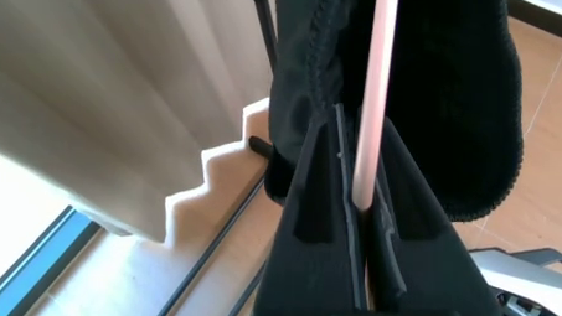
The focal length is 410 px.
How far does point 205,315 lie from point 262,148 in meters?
0.505

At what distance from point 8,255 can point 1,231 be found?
0.319ft

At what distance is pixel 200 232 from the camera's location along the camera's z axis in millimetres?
1222

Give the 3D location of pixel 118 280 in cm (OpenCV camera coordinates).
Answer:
(-45.0, 34.2, 119.1)

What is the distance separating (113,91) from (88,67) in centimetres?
7.8

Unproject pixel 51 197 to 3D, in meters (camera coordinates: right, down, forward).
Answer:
(-0.619, 0.106, 1.163)

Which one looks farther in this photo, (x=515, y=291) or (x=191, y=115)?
(x=191, y=115)

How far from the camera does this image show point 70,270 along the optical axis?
4.008ft

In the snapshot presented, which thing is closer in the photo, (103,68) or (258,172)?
(103,68)

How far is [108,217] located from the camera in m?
0.925

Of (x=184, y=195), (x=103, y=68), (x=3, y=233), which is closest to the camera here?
(x=103, y=68)

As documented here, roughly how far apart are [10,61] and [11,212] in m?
0.585

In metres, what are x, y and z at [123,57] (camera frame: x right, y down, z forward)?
(-0.314, -0.204, 0.835)

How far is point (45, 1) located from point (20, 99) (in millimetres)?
168

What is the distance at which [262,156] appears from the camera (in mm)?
1300

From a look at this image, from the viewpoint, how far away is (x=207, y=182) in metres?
1.289

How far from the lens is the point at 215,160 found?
1.318m

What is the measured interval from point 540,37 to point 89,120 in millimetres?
1442

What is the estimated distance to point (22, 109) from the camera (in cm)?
68.8

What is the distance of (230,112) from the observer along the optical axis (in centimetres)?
116.4

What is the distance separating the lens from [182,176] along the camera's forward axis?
1148 millimetres

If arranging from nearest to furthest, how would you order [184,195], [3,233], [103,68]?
[103,68] < [3,233] < [184,195]

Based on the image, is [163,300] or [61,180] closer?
[61,180]
